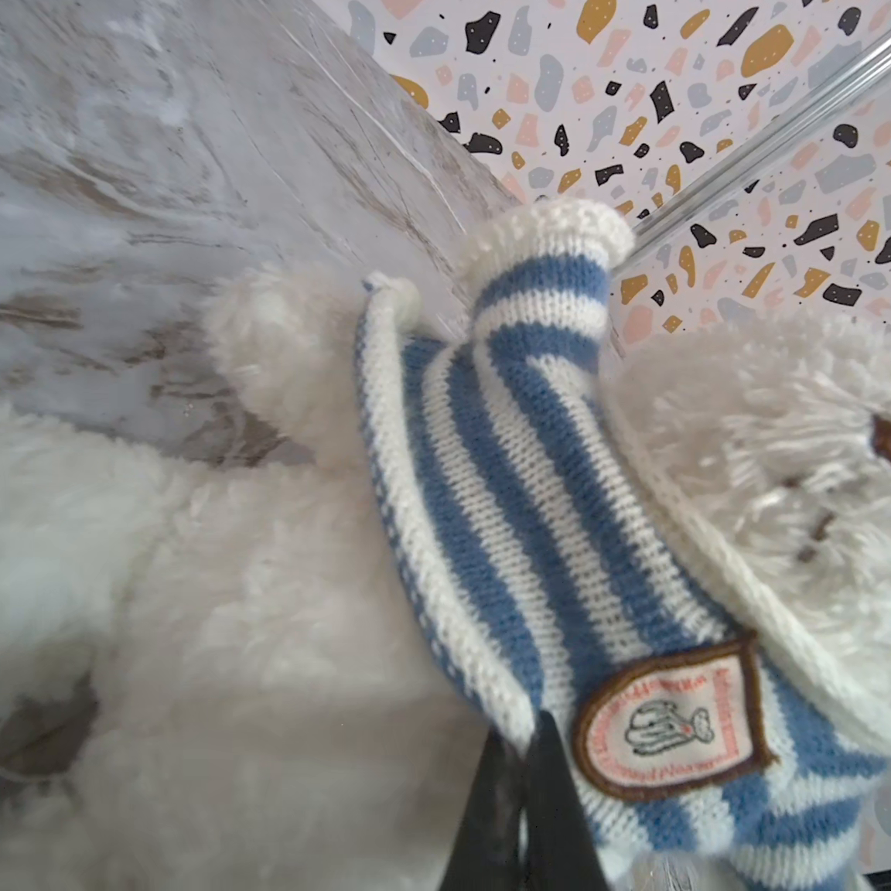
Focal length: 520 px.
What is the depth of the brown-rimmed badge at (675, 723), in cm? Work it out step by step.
Real size ≈ 3.2 cm
Endpoints: (573, 749), (759, 702)
Size in pixels = √((759 - 573)² + (749 - 702)²) = 192 px
Distance from the camera = focal length · real size / size in pixels = 520 · 3.2 / 192 = 8.7 cm
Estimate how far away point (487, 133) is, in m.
0.63
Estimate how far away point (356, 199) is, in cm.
35.6
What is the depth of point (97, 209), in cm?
20.1
